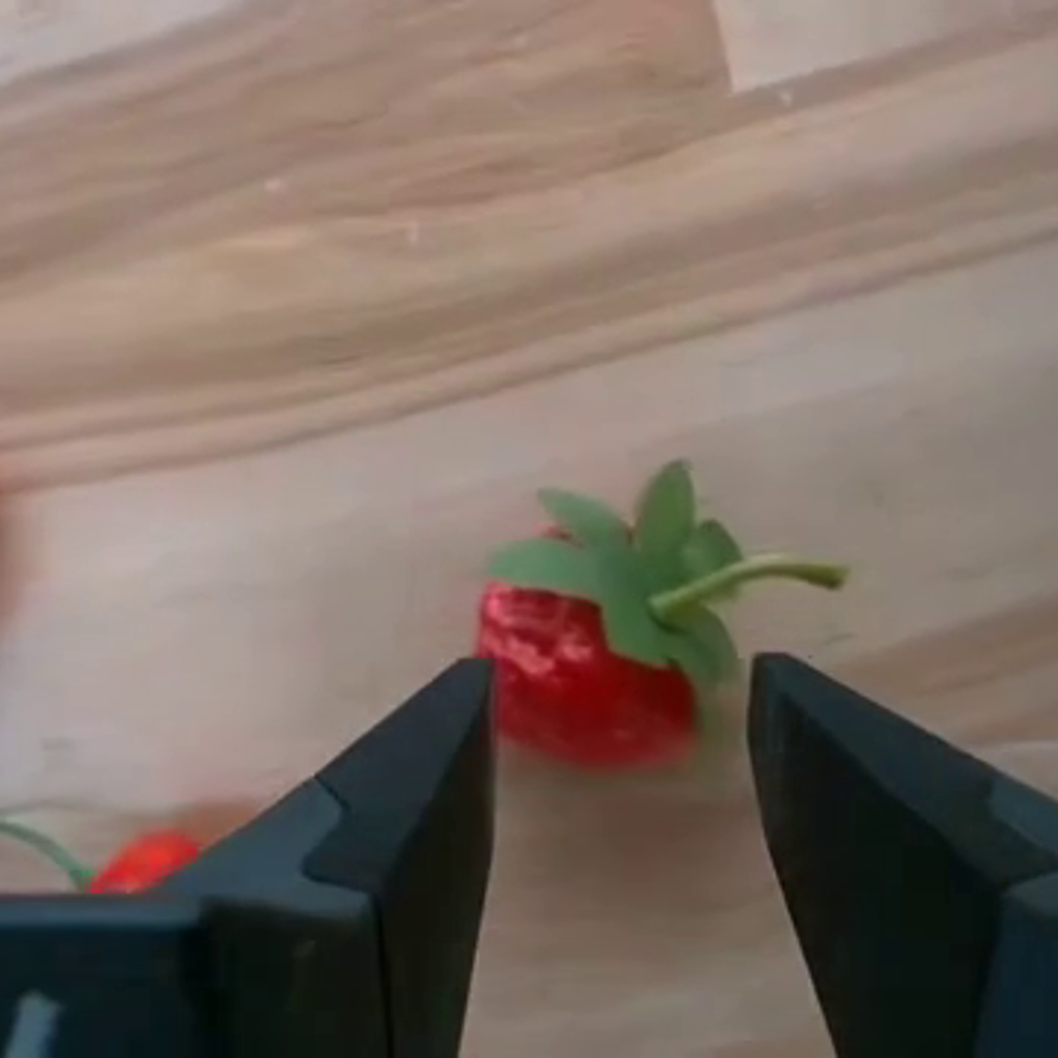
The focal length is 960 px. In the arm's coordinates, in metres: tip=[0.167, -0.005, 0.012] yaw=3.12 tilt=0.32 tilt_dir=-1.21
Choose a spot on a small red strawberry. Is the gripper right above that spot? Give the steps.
Small red strawberry: pixel (598, 662)
Where the gripper would land: (638, 672)
Gap right in the picture ≈ -0.005 m
Gap up in the picture ≈ 0.002 m
Picture right, in the arm's axes = (cos(yaw), sin(yaw)) = (cos(3.12), sin(3.12)) = (-1.000, 0.022)
Picture up, in the arm's axes = (-sin(yaw), cos(yaw)) = (-0.022, -1.000)
Move = gap right × picture right + gap up × picture up = -0.005 × (-1.000, 0.022) + 0.002 × (-0.022, -1.000) = (0.005, -0.002) m
Target = tip + move = (0.167, -0.005) + (0.005, -0.002) = (0.172, -0.007) m
Length of the move = √(0.005² + (-0.002)²) = 0.005 m
Lined up (within 0.02 m)? 0.005 < 0.02, so yes
